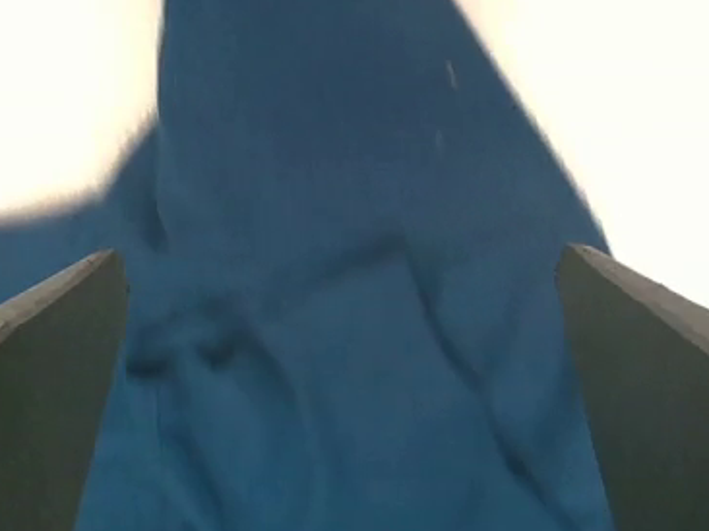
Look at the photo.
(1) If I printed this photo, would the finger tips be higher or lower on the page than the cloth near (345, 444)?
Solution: higher
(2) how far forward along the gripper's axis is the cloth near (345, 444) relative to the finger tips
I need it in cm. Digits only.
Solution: 4.8
